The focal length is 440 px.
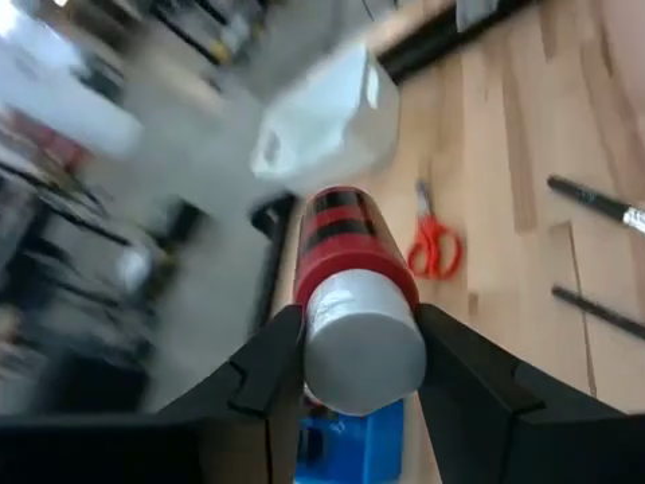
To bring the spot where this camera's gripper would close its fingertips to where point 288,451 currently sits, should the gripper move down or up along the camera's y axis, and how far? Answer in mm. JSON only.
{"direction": "down", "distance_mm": 17}

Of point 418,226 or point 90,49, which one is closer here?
point 418,226

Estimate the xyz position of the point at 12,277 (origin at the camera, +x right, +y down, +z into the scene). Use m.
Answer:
(-1.999, 0.231, 2.771)

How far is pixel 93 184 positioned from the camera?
353.3 cm

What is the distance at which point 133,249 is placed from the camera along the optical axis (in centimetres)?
328.4

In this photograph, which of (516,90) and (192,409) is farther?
(516,90)

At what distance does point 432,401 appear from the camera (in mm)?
88

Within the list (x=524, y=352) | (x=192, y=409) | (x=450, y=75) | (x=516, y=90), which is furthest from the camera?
(x=450, y=75)

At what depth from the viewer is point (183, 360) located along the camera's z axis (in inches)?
99.15

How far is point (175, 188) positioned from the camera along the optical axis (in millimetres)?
3915

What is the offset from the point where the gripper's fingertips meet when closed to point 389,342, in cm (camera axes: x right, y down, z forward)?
(0.4, 0.0, -2.2)

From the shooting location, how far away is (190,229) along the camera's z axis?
330.6 centimetres

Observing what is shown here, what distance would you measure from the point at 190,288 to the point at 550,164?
9.092ft

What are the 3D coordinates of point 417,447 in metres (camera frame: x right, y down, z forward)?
(0.075, 0.163, 0.342)

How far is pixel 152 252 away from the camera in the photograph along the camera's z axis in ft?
10.49

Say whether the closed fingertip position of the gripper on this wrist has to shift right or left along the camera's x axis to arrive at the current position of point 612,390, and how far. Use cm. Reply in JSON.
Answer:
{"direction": "right", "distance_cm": 17.0}

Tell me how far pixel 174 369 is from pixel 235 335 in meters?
0.60

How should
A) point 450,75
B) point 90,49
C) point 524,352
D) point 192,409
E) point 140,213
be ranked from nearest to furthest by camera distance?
point 192,409
point 524,352
point 450,75
point 140,213
point 90,49

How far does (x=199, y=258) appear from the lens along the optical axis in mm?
2988

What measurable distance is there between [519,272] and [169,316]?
9.405 ft

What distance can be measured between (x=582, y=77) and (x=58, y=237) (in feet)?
11.20

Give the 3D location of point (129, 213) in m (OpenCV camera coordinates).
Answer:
(-1.602, -0.239, 3.601)

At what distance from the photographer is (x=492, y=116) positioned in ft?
1.45

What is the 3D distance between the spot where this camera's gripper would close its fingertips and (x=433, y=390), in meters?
0.03

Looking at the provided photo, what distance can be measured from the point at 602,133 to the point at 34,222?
3.47 metres

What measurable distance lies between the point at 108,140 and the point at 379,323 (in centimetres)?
423.2

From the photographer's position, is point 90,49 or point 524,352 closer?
point 524,352
